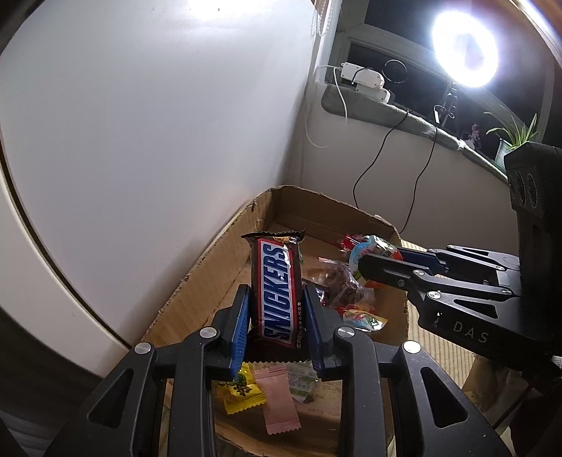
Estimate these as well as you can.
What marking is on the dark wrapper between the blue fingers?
Large white SNICKERS lettering
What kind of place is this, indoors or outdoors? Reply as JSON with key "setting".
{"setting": "indoors"}
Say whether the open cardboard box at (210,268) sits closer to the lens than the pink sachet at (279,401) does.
No.
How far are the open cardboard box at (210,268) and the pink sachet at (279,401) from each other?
11.6 cm.
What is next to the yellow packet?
A pink packet is next to the yellow packet.
